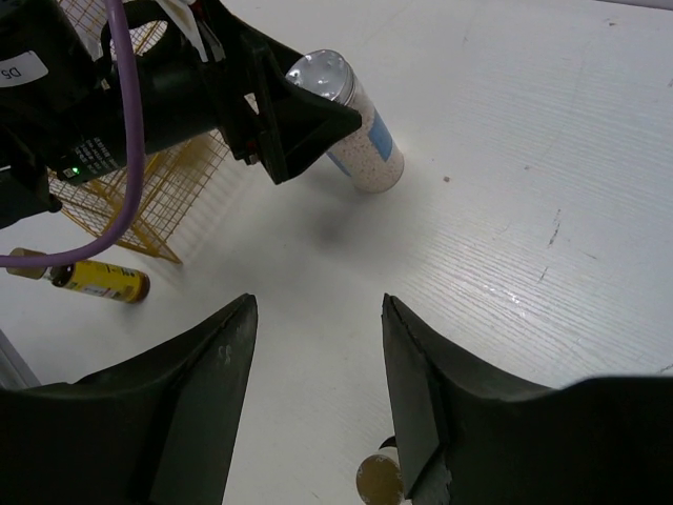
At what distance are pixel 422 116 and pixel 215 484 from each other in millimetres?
413

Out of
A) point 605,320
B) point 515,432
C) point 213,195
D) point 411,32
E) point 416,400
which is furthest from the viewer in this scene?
point 213,195

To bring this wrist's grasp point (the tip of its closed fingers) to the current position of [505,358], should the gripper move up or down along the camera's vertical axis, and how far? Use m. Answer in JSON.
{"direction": "down", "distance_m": 0.068}

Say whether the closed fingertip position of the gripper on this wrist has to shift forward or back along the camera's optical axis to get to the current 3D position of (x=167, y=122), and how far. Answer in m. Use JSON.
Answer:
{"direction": "forward", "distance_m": 0.110}

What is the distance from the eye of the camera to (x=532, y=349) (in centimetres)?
34.0

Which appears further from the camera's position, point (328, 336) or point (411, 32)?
point (411, 32)

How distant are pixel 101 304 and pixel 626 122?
0.640m

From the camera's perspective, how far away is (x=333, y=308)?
0.422 m

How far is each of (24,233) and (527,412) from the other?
0.842 meters

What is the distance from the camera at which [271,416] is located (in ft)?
1.376

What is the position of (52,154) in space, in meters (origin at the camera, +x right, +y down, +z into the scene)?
(-0.169, -0.062, 0.241)

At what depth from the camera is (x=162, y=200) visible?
0.562m

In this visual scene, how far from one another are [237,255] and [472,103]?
308mm

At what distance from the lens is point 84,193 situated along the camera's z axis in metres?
0.549

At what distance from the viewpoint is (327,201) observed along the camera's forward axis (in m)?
0.457

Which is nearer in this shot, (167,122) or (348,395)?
(167,122)

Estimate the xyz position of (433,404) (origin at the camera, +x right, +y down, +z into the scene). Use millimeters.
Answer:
(17, 26, 73)

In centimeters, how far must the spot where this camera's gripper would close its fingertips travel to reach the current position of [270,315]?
31.1

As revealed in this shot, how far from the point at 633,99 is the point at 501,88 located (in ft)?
0.370

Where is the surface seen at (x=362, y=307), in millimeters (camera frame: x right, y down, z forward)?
(25, 49, 410)

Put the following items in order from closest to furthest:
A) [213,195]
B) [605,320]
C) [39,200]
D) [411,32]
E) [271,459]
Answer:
[39,200]
[605,320]
[271,459]
[411,32]
[213,195]

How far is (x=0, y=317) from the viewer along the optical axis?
0.650 m

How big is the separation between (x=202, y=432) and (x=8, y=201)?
0.779ft

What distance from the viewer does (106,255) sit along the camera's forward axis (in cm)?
58.4

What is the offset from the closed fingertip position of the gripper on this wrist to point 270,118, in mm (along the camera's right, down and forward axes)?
(-34, -103, 104)

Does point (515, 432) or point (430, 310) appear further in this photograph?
point (430, 310)

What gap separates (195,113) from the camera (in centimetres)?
26.3
